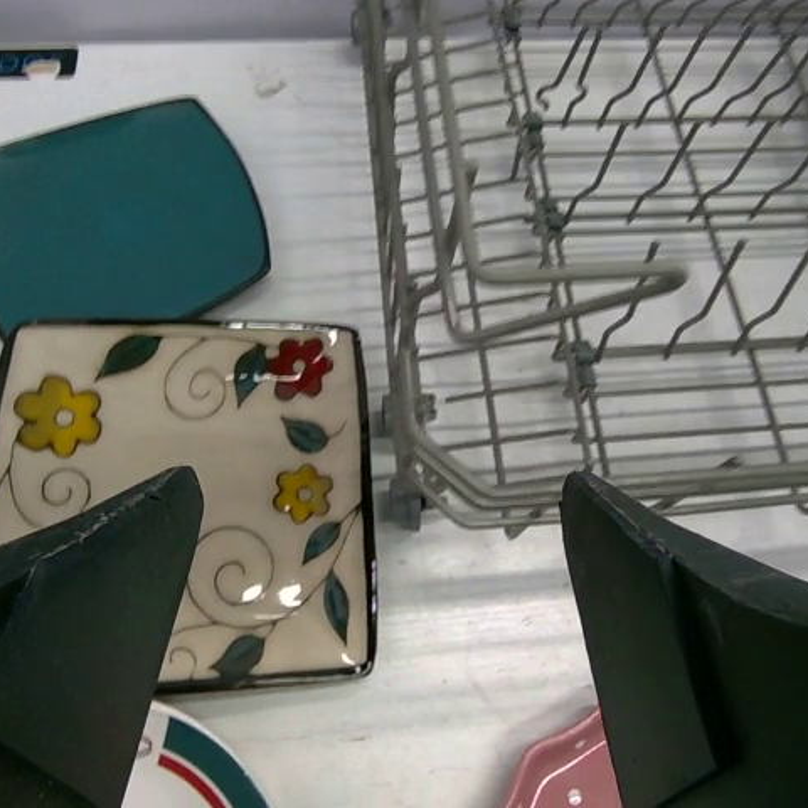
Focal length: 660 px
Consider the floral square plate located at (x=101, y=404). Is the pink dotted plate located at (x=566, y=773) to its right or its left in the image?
Right
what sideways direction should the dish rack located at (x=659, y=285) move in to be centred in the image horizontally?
Left
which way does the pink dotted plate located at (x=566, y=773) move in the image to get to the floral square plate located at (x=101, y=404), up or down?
Up
